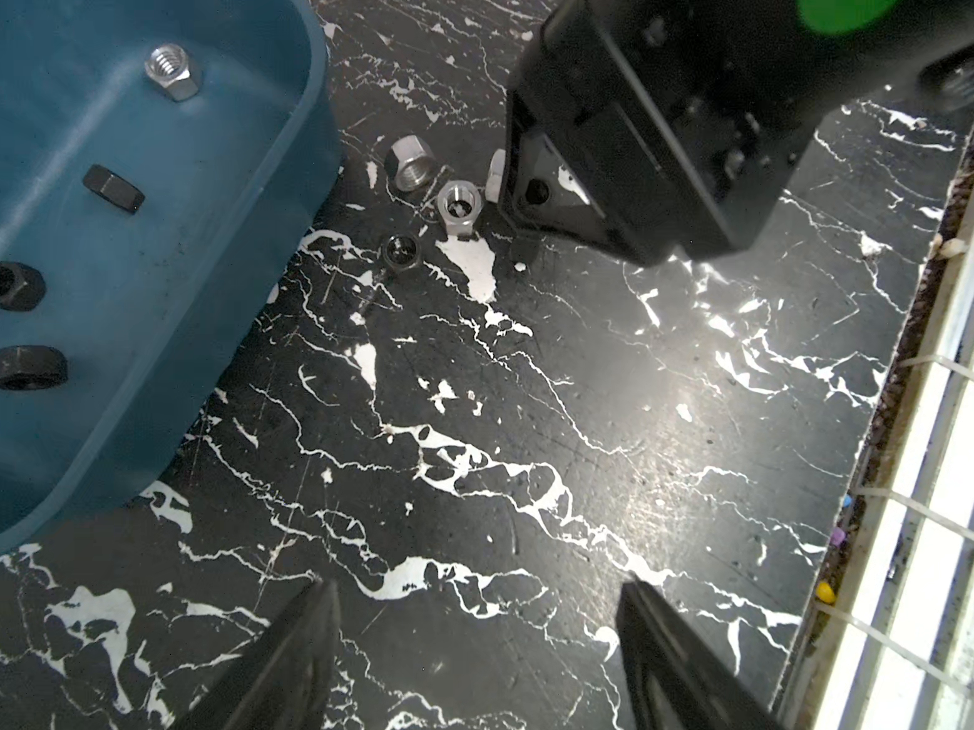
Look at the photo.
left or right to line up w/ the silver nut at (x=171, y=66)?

left

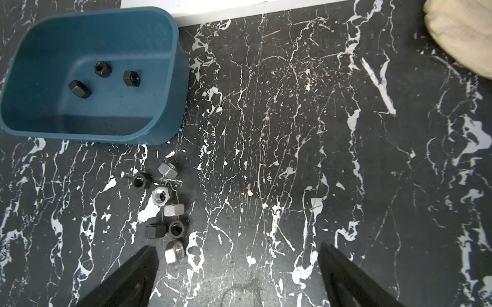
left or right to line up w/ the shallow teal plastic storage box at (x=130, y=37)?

left

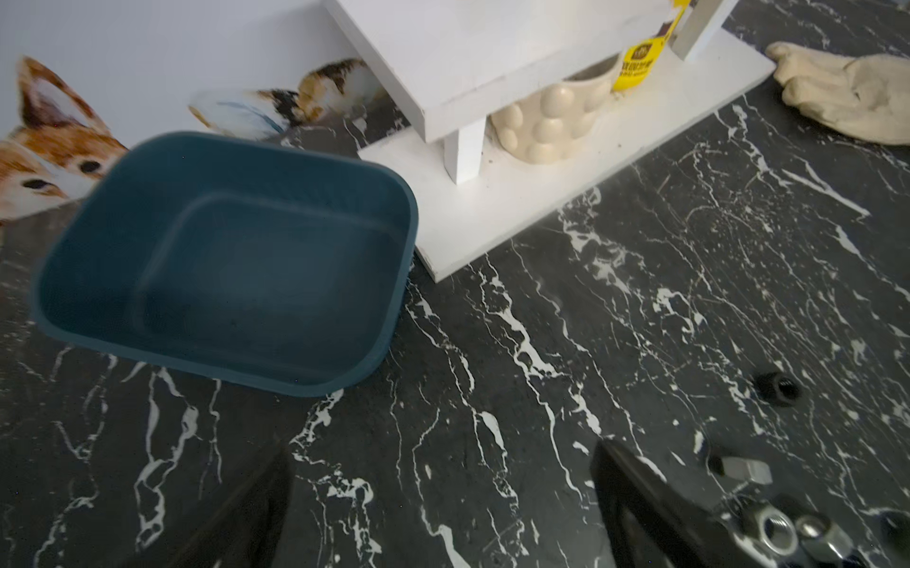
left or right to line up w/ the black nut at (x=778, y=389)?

right

